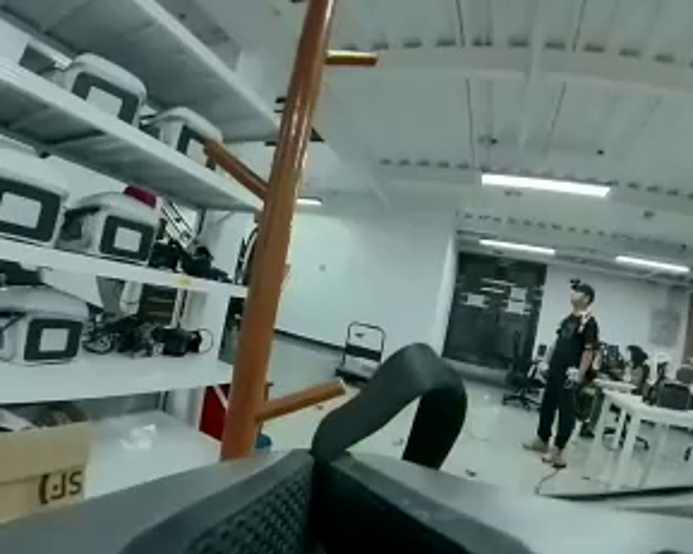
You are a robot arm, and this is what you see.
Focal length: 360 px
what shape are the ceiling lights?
they're long, thin rectangles.
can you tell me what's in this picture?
it's a tilted view of a white-walled workroom with a brown wooden pole with pegs up close, shelves of grey and black cases on the left, and a person in dark clothes standing near white tables on the right.
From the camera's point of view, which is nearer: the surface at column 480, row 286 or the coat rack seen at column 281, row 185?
The coat rack seen at column 281, row 185 sits closer.
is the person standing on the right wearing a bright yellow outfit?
no, the person standing on the right is wearing dark clothes.
